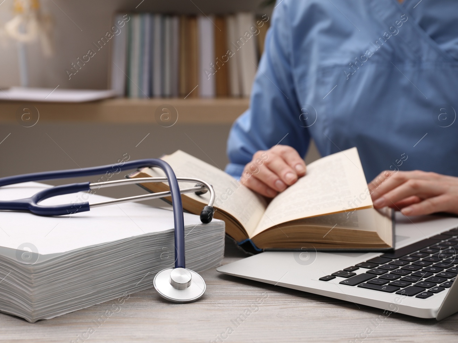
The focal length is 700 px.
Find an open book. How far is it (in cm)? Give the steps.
Pixel: (293, 209)
Opposite edges: (129, 176), (391, 221)
Size in the image = sqrt((391 - 129)^2 + (221 - 176)^2) = 266 px
Physical size: about 28.7 cm
Distance from the camera = focal length * physical size / size in the image = 700 * 28.7 / 266 = 75.5 cm
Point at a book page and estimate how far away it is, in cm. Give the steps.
Pixel: (222, 188)
Opposite edges: (165, 156), (262, 216)
Size in the image = sqrt((262 - 165)^2 + (216 - 156)^2) = 114 px
Physical size: about 13.3 cm
Distance from the camera = focal length * physical size / size in the image = 700 * 13.3 / 114 = 81.7 cm
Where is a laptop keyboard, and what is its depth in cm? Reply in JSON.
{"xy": [414, 266], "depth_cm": 68.4}
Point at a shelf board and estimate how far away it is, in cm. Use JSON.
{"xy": [107, 111], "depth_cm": 155.5}
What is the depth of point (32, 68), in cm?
176.1
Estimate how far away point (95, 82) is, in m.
1.786
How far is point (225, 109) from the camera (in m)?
1.565
